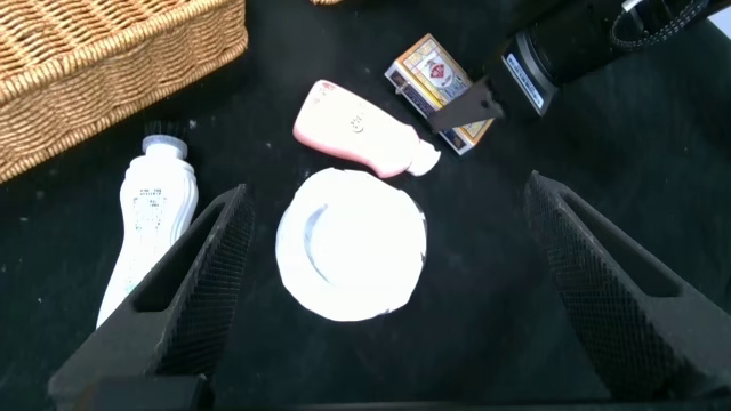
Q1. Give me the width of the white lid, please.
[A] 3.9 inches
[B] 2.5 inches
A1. A

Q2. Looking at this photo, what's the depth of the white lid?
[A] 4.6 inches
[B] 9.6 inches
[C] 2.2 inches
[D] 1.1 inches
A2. B

